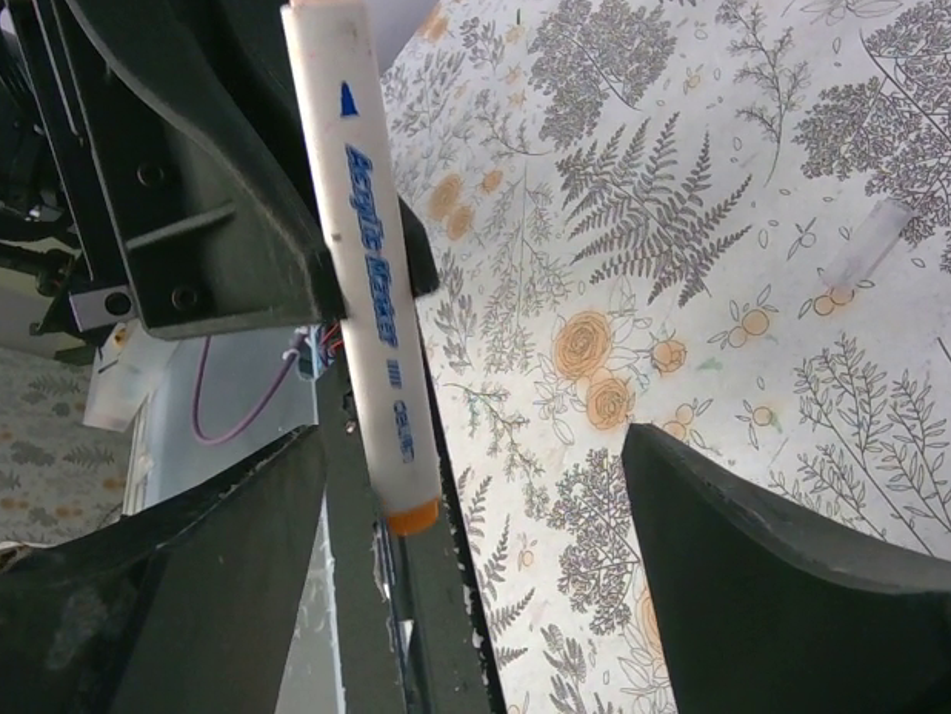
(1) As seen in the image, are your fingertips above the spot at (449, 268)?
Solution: No.
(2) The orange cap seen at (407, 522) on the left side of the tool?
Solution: Yes.
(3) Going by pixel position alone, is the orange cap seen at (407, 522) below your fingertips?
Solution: Yes.
